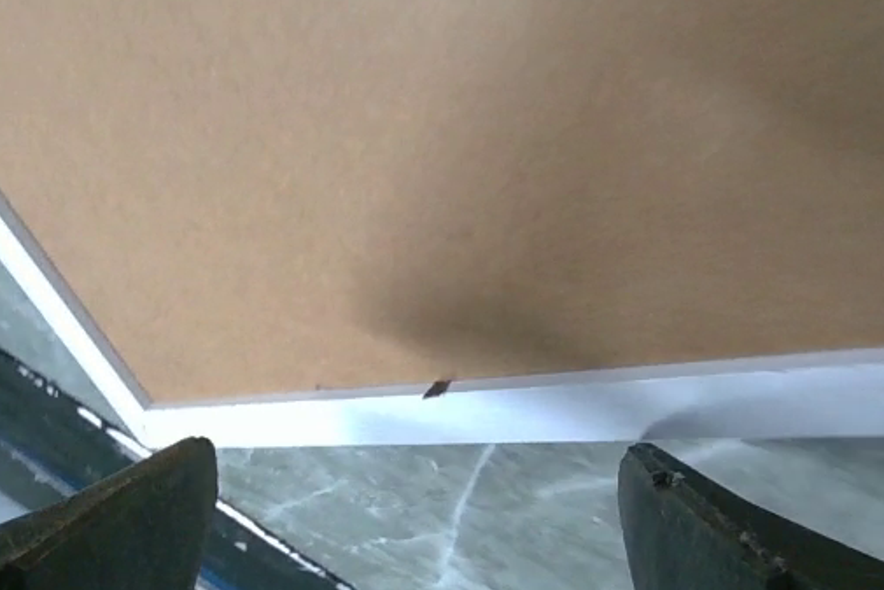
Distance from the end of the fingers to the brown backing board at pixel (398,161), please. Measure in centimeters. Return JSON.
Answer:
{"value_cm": 5.8}
